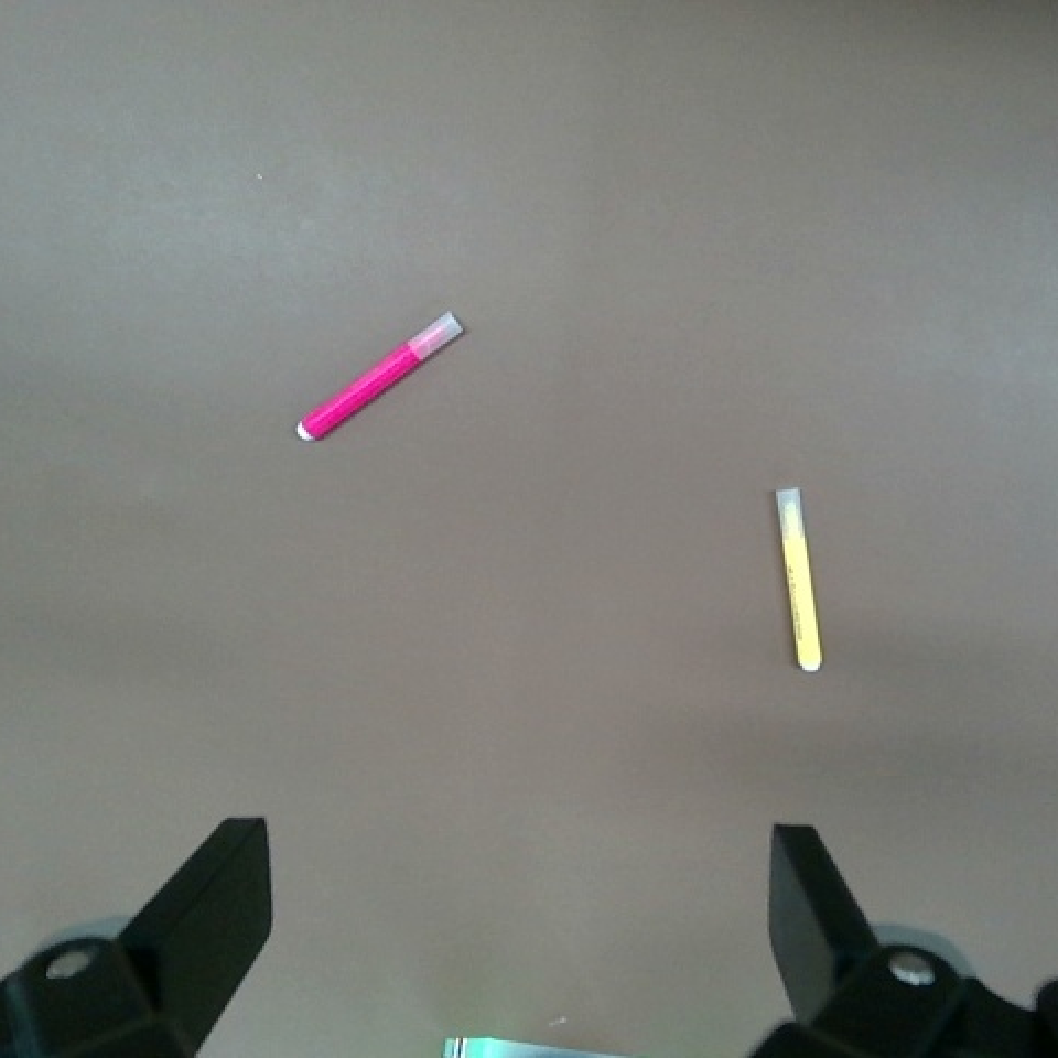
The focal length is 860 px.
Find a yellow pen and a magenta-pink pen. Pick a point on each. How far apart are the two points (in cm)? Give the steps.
Yellow pen: at (787, 501), depth ≈ 59.7 cm
Magenta-pink pen: at (444, 329), depth ≈ 57.9 cm
Difference across the image ≈ 26.4 cm
Depth difference = 59.7 - 57.9 = 1.8 cm
Total distance = √(difference across the image² + depth difference²) = √(26.4² + 1.8²) = 26.5 cm
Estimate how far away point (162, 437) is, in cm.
59.4
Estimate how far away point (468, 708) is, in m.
0.628
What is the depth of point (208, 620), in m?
0.617
